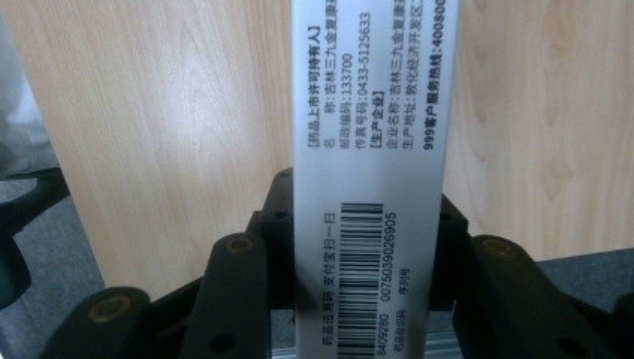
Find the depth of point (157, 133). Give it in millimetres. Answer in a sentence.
Seen from the camera, point (157, 133) lies at a depth of 259 mm.
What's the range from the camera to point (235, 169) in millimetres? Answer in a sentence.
The camera sees point (235, 169) at a depth of 270 mm.
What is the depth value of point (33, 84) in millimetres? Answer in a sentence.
The z-distance from the camera to point (33, 84) is 245 mm.
